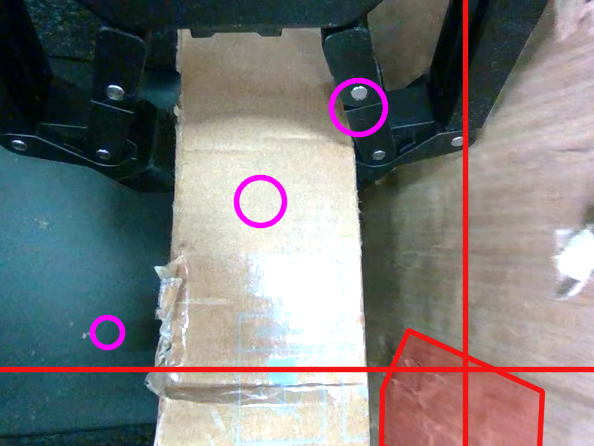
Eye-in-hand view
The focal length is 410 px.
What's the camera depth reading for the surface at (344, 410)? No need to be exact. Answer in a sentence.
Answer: Seen from the camera, the surface at (344, 410) lies at a depth of 11 cm.
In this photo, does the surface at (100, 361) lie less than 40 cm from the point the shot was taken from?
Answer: yep
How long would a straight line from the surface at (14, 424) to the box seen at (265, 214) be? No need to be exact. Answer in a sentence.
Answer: The 3D distance between the surface at (14, 424) and the box seen at (265, 214) comes to 23 cm.
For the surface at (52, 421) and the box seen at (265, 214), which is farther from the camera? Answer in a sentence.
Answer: Between the surface at (52, 421) and the box seen at (265, 214), the more distant from the lens is the surface at (52, 421).
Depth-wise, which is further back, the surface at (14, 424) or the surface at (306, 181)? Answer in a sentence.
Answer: Measured from the camera, the farther of the surface at (14, 424) and the surface at (306, 181) is the surface at (14, 424).
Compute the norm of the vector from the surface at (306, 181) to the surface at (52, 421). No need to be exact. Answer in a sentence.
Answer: The direct distance between the surface at (306, 181) and the surface at (52, 421) works out to 23 cm.
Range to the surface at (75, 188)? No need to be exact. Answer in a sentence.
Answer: The surface at (75, 188) is at a depth of 25 cm.
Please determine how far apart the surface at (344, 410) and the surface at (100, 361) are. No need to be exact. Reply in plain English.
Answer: Straight-line distance, the surface at (344, 410) to the surface at (100, 361): 19 cm.
